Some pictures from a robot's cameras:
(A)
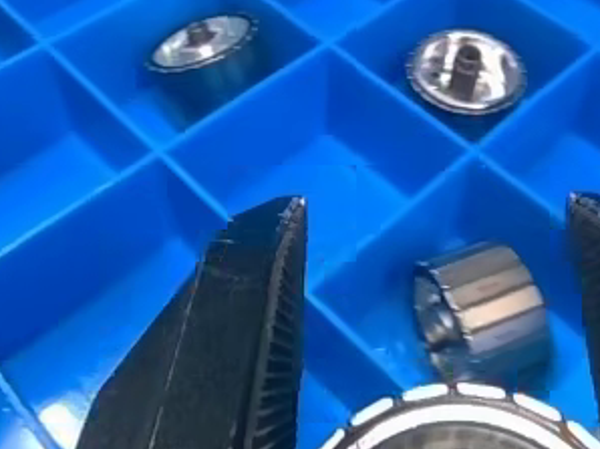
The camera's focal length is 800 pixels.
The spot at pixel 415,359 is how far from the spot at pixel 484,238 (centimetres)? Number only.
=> 3.5
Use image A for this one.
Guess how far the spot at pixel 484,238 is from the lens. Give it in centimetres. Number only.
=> 19.9
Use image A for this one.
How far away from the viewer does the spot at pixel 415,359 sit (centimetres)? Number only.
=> 19.1
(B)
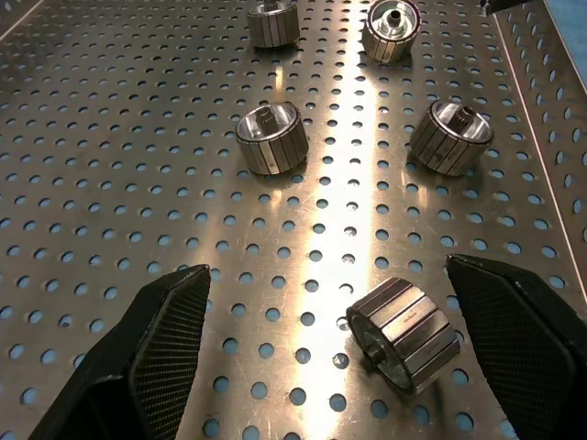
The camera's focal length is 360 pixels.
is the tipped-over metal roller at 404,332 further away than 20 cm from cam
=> No.
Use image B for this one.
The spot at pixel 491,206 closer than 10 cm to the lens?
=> No.
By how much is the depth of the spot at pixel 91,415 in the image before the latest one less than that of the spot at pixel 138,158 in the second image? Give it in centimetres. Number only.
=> 14.0
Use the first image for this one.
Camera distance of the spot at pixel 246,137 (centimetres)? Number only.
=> 21.1
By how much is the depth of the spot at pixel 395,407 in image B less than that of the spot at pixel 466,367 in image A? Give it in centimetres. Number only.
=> 4.2
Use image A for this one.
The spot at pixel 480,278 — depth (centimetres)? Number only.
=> 17.8
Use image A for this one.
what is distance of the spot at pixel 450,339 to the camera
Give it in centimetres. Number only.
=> 17.8
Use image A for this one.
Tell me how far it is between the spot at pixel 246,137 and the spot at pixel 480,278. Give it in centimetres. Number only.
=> 7.3
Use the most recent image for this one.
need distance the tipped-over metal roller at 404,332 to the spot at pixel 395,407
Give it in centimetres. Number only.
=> 3.8
